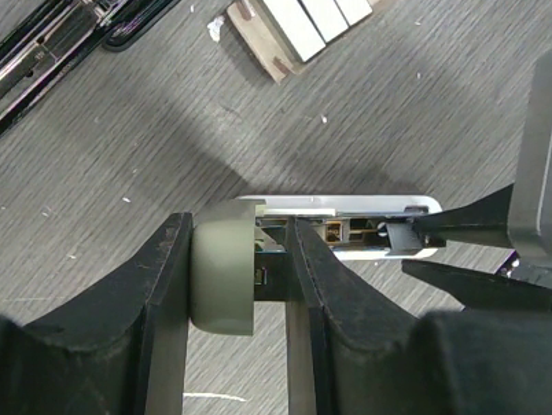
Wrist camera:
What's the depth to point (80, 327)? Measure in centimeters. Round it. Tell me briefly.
I'd say 7 cm.

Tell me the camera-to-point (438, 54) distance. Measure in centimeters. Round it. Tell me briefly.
Estimated at 25 cm.

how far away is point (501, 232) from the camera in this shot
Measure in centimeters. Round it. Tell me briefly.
The depth is 19 cm.

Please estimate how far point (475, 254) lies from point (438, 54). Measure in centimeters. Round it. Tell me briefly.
Just about 10 cm.

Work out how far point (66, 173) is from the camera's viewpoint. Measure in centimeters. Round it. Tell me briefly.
Approximately 22 cm.

